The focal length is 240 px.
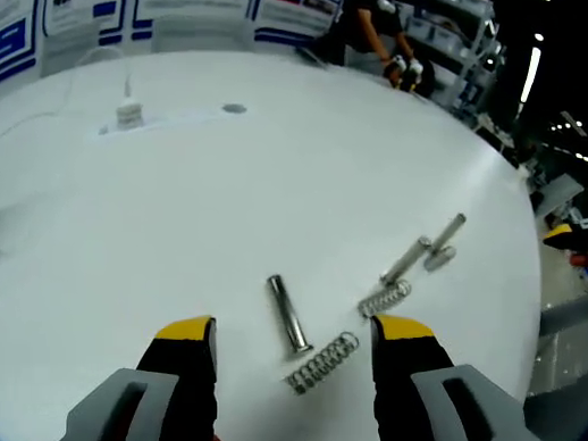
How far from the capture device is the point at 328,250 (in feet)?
0.686

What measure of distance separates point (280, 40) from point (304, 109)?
2072 millimetres

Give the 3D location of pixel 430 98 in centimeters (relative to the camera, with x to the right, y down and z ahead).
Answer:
(131.9, -114.4, 182.2)

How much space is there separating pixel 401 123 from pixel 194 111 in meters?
0.534

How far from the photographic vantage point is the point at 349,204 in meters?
0.262

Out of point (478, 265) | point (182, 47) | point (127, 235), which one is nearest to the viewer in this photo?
point (127, 235)

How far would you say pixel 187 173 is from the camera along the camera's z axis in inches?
8.97

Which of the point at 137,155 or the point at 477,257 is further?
the point at 477,257

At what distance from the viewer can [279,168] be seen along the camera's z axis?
10.75 inches

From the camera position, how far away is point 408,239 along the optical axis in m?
0.249

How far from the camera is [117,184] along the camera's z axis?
0.622 ft

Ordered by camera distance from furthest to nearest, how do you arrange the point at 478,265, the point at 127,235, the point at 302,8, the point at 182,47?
the point at 302,8 > the point at 182,47 > the point at 478,265 > the point at 127,235

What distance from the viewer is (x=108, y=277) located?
0.437ft

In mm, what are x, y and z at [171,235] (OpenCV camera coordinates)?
(-97, 13, 175)

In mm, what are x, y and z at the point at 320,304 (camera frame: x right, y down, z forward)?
(20, 62, 172)

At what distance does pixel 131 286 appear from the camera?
0.448 feet

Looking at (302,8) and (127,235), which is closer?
(127,235)

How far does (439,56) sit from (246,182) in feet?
8.634

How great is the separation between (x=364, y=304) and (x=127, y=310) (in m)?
0.173

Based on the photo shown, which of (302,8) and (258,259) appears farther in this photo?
(302,8)

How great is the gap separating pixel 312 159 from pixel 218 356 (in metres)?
0.252

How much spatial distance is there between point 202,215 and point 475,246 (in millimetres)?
359

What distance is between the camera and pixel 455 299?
20.5 centimetres
